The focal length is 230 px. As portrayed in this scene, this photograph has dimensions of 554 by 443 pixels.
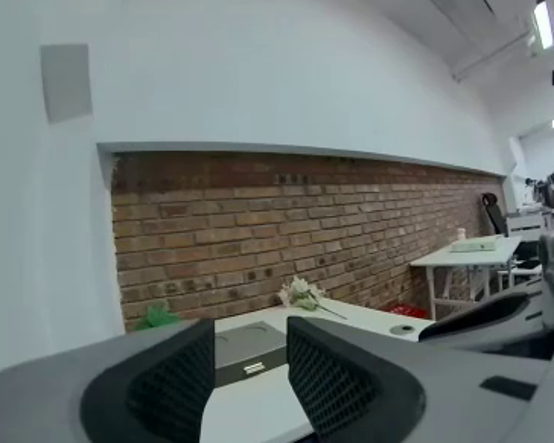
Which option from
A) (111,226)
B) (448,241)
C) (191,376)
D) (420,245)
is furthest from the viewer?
(448,241)

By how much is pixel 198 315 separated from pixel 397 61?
243.7cm

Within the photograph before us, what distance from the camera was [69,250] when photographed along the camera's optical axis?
47.6cm

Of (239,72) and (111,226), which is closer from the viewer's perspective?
(111,226)

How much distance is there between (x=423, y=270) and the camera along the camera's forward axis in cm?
154.2

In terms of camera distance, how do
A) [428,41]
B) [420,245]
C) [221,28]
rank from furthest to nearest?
[428,41] → [420,245] → [221,28]

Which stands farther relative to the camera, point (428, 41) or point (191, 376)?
point (428, 41)

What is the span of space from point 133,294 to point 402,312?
135.9cm

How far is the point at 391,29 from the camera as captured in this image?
1.877 m

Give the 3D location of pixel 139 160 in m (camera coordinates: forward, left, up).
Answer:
(0.781, 0.537, 0.236)

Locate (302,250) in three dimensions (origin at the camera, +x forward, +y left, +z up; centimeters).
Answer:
(107.0, -11.8, -13.5)

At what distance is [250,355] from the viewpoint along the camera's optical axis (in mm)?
463

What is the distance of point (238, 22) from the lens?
91.5 cm

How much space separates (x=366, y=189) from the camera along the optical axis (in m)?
1.354

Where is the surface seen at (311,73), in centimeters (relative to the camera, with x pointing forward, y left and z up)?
(108.2, -19.7, 78.0)

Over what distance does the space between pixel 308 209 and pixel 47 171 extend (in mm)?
1046

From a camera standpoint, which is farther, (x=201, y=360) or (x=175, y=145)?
(x=175, y=145)

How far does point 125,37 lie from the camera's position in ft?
2.101

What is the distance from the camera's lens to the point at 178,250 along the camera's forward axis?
2.668ft

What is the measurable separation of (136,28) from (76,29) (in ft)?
0.830

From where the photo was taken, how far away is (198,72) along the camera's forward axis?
777 millimetres

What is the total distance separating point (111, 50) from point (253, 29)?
27.73 inches

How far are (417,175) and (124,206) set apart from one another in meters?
1.983
